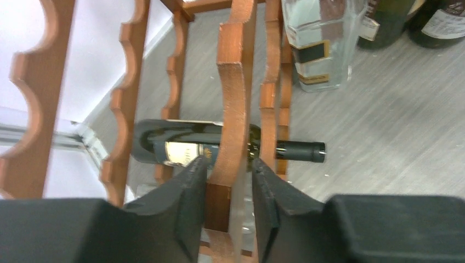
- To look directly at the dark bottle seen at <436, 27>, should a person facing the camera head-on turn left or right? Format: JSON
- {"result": "left"}
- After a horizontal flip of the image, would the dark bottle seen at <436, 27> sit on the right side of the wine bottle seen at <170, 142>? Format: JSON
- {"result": "no"}
